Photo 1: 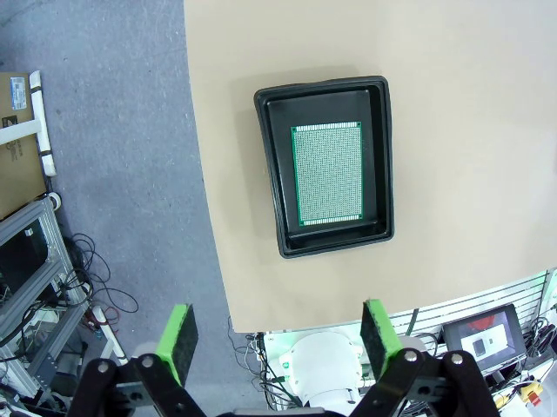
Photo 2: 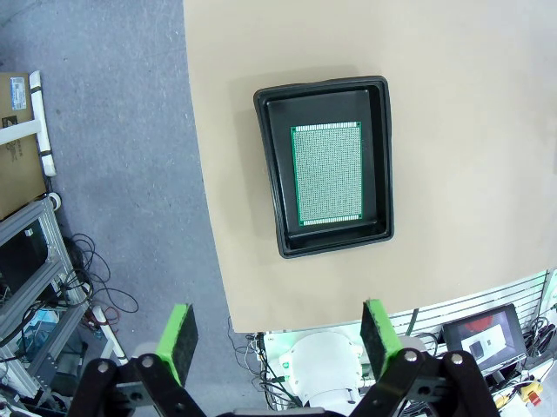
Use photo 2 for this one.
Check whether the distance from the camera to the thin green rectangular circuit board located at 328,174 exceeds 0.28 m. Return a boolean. True
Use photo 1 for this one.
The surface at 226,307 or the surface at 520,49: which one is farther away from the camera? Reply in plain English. Out of the surface at 226,307 and the surface at 520,49, the one further from the camera is the surface at 226,307.
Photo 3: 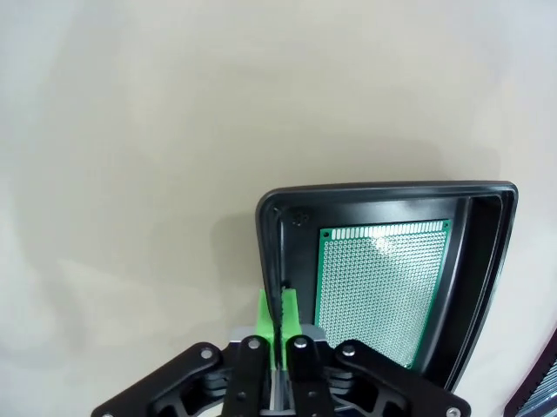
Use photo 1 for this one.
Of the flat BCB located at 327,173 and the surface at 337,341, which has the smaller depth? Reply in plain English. Comparing the flat BCB located at 327,173 with the surface at 337,341, the nearer to the camera is the flat BCB located at 327,173.
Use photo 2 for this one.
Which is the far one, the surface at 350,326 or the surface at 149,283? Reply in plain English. Of the surface at 350,326 and the surface at 149,283, the one sitting further away is the surface at 149,283.
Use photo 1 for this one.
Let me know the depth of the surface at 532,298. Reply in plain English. The image puts the surface at 532,298 at a depth of 0.668 m.
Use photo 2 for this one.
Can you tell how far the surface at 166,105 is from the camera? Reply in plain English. Relative to the camera, the surface at 166,105 sits at a depth of 1.116 m.
